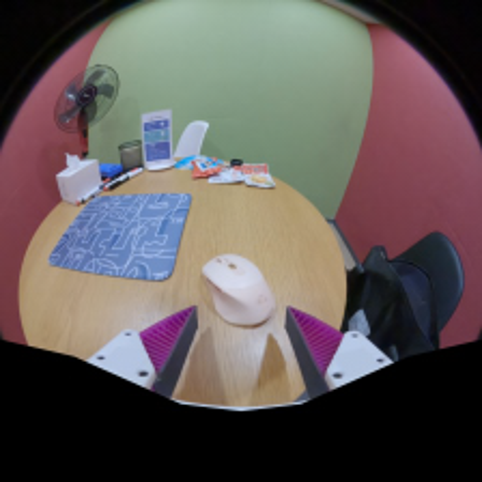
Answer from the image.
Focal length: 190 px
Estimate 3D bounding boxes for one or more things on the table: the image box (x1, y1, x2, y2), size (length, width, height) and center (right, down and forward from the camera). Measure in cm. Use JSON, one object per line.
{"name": "pink computer mouse", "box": [202, 254, 275, 325], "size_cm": [9.7, 6.2, 4.1], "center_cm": [-0.5, 6.2, 22.8]}

